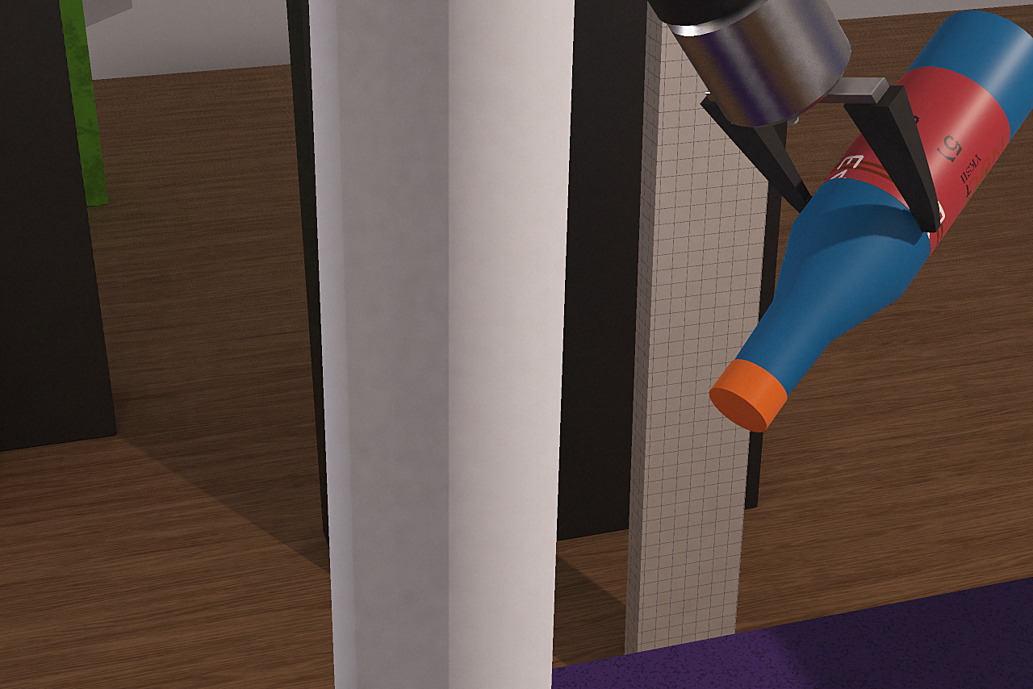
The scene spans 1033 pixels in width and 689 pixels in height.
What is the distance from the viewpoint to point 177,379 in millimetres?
2933

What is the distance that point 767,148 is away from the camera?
0.706 m

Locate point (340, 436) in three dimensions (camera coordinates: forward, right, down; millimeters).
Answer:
(428, -50, 26)

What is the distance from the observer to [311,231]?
6.946 feet

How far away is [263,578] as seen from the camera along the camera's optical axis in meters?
2.333

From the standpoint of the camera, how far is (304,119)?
80.52 inches

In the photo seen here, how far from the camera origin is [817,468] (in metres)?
2.625

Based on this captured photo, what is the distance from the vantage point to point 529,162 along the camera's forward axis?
1.280 feet

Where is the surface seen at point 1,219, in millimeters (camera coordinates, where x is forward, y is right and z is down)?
(2507, -852, -206)

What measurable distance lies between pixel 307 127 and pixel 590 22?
40.9cm

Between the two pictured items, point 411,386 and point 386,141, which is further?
point 411,386

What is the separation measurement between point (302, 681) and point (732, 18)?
165.8 centimetres

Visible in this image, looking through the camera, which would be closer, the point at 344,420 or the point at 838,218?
the point at 344,420

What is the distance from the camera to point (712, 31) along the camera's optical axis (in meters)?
0.617

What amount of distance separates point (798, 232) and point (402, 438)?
33.1cm

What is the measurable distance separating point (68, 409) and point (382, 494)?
2.384 metres

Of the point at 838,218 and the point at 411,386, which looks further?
the point at 838,218
